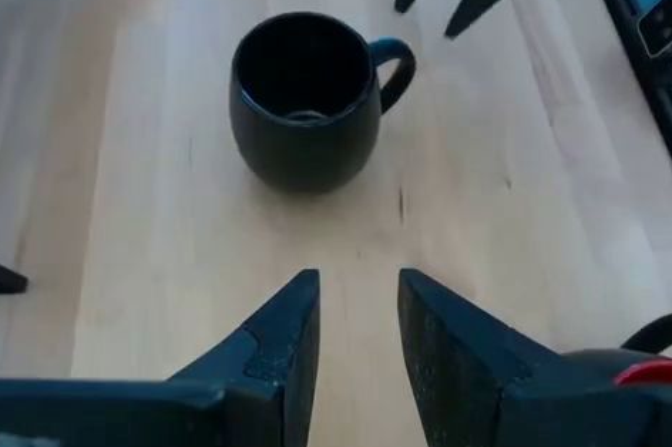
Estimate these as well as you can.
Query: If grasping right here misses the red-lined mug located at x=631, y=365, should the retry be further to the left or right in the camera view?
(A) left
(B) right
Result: (B)
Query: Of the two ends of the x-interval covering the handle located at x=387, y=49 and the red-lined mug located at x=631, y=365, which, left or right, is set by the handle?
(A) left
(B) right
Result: (A)
